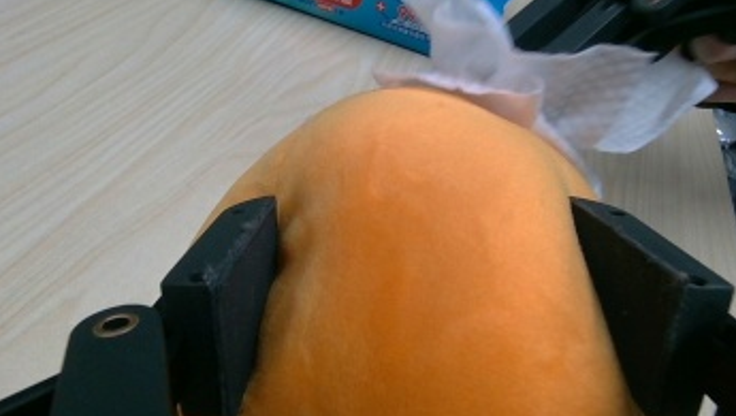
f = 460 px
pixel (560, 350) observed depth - 73 mm
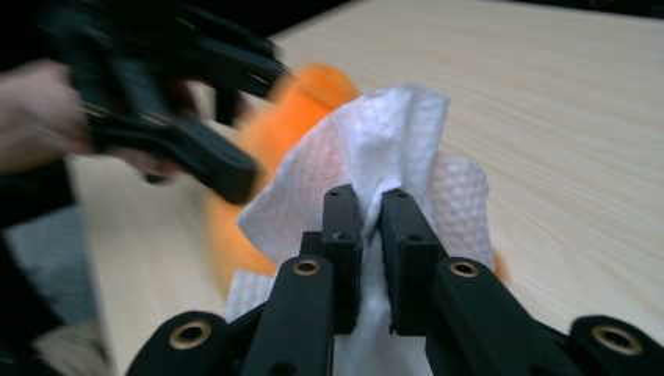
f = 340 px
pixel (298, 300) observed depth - 59 mm
